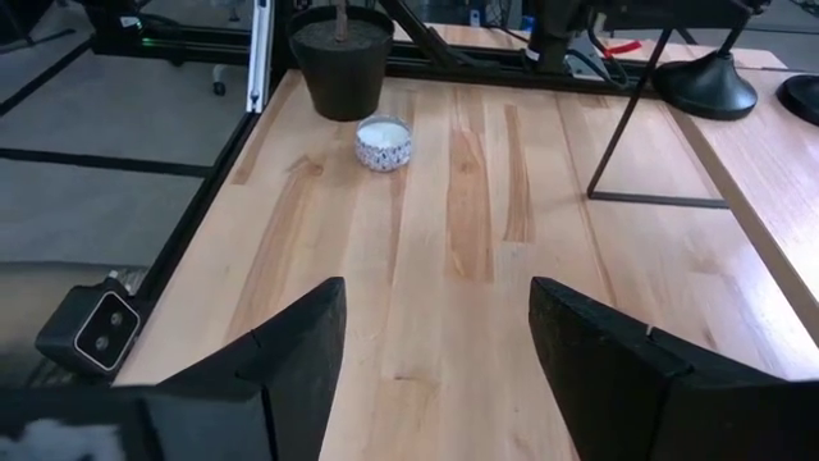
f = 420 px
Identify whether the thin black bar at (621, 128) is left or right of the gripper in the image.
Right.
Identify whether the black plant pot at (342, 58) is left or right of the gripper in the image.
Left.
Tell me whether the jaws would still fall short of the thin black bar at (621, 128) once pushed 40 centimeters along their axis. (yes/no)
No.
how far do the fingers have to go forward to get to the black plant pot at (342, 58)
Answer in cm.
37.2 centimeters.
